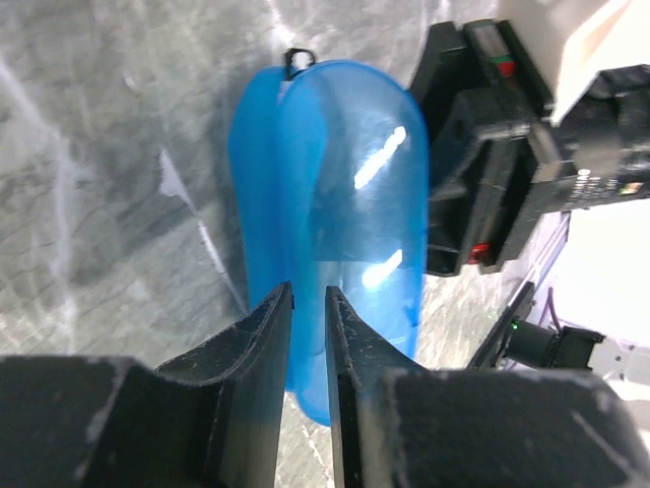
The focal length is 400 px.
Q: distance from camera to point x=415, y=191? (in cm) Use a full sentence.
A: Looking through the camera, point x=415, y=191 is about 15 centimetres away.
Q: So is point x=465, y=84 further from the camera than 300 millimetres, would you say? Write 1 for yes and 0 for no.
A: 0
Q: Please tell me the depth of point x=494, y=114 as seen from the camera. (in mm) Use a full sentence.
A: From the viewpoint of this photo, point x=494, y=114 is 126 millimetres away.
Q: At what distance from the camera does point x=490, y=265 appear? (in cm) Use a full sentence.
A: The z-distance from the camera to point x=490, y=265 is 19 centimetres.
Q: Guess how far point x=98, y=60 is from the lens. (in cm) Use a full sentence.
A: Relative to the camera, point x=98, y=60 sits at a depth of 14 centimetres.
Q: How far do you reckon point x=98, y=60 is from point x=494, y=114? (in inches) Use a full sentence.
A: The Euclidean distance from point x=98, y=60 to point x=494, y=114 measures 5 inches.
